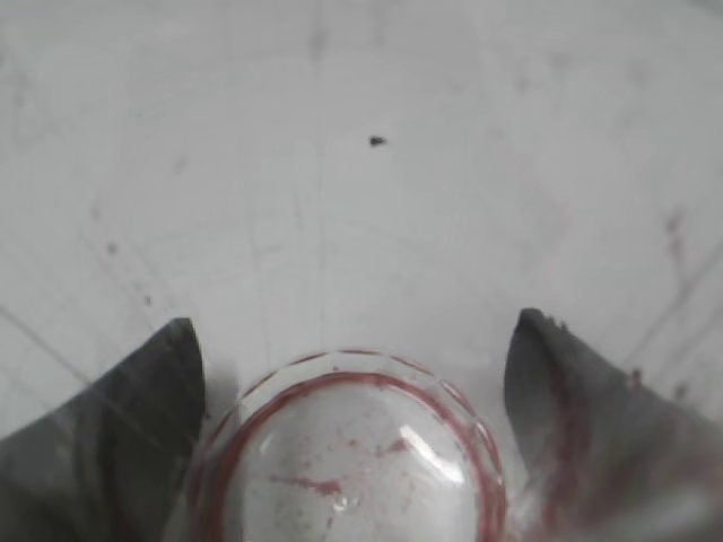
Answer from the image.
| point [173, 204] distance from viewpoint | 154 millimetres. |
| point [689, 146] to point [407, 201] dist | 87 millimetres. |
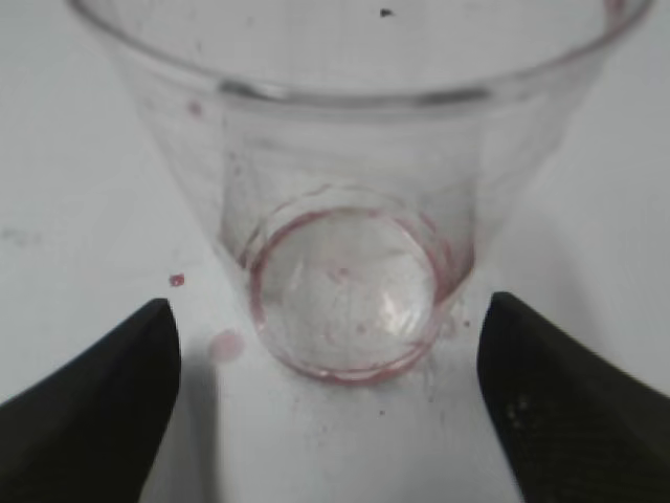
| point [293, 334] distance from viewpoint | 129 millimetres. |
| point [47, 342] to point [312, 321] dist | 66 millimetres. |
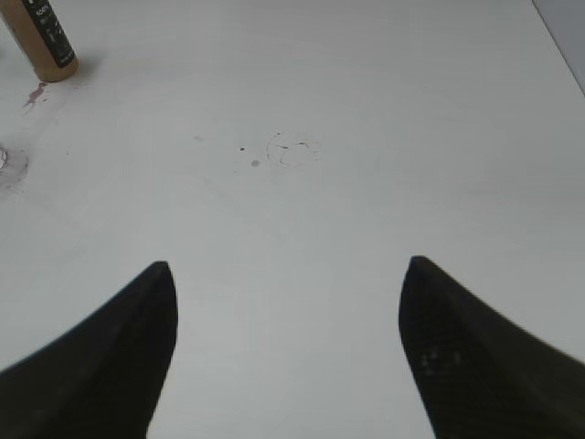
| point [294, 286] distance from viewpoint | 363 millimetres. |
| point [100, 97] to point [140, 349] dist | 479 millimetres. |
